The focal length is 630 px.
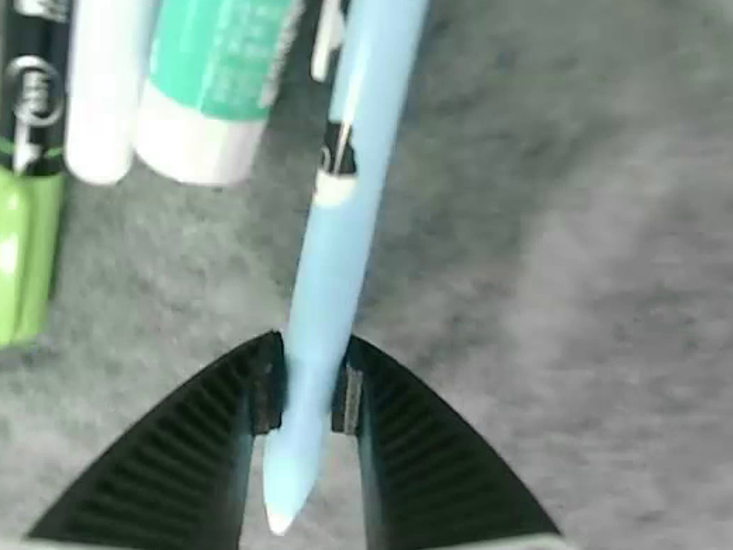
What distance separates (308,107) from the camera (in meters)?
0.11

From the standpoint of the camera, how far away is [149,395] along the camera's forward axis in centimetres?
15.3

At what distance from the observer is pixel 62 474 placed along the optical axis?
0.17 m

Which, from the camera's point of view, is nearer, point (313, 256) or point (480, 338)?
point (313, 256)

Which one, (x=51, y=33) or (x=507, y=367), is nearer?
(x=51, y=33)

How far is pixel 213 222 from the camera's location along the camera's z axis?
0.13 meters

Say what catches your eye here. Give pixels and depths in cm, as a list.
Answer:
- blue pen (362, 86): 9.2 cm
- glue stick (221, 44): 9.1 cm

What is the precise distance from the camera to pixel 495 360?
5.76 inches

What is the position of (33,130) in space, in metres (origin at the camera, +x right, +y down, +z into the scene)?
(-0.058, -0.025, 0.110)

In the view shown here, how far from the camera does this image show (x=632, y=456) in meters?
0.16

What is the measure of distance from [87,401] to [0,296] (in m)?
0.04

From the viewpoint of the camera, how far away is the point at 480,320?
0.459 feet

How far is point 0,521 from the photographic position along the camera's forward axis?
17.9 cm

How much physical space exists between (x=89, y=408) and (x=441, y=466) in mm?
98

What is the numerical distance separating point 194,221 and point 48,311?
42 millimetres

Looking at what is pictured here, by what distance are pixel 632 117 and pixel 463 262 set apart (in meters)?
0.04

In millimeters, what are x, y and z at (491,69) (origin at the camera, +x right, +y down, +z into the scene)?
(22, -36, 110)
